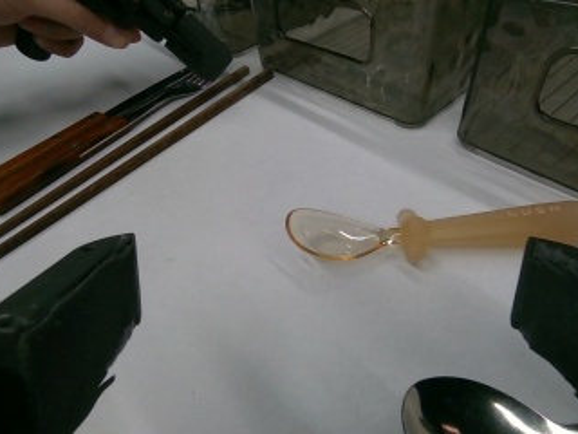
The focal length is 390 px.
1. Depth reading at the translucent amber spoon @ x=445, y=232?
166 millimeters
2. How much farther than the metal spoon @ x=472, y=411 is the spot at pixel x=253, y=154 from the camera?
123 millimeters
3. Would you say the spot at pixel x=492, y=268 is behind the spot at pixel x=385, y=371, depth-wise, from the camera's view?
yes
4. What's the depth of the spot at pixel x=463, y=31 in this frame?
210 millimeters
5. Which is further off, the spot at pixel x=423, y=333 or the spot at pixel x=114, y=102?
the spot at pixel x=114, y=102
6. From the camera, how far is the spot at pixel x=275, y=237?
186 millimeters
